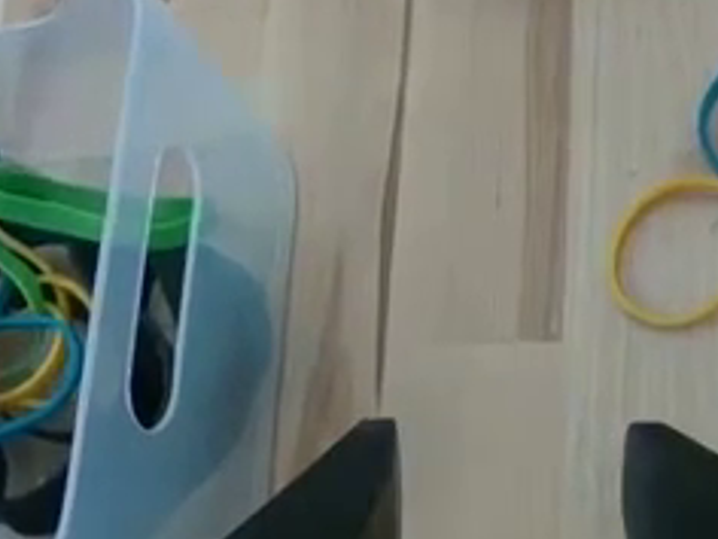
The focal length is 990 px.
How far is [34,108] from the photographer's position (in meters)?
0.31

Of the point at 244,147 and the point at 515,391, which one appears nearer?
the point at 515,391

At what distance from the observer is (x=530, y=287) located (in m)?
0.23

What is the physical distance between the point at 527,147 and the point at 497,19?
3.7cm

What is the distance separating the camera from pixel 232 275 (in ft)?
0.81

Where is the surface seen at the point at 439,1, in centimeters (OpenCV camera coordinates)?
(2.2, -7.1, 26.3)

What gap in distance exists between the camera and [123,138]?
0.18 meters

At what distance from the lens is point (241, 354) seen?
0.24 metres

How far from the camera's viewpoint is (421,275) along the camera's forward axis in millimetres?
242

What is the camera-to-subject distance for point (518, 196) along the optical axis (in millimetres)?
238

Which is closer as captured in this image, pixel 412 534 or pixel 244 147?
pixel 412 534

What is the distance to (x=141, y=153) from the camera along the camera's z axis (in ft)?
0.62

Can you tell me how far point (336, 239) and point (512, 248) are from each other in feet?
0.15

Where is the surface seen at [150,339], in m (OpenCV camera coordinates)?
(-0.044, 0.015, 0.213)

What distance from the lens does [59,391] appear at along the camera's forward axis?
23.2 centimetres

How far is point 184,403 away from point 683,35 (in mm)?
144

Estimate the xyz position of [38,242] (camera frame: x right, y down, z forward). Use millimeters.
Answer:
(-79, -7, 250)

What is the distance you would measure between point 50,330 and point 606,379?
13.2 cm

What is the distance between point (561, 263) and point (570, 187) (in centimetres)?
1.9

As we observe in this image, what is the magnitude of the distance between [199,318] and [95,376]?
46mm
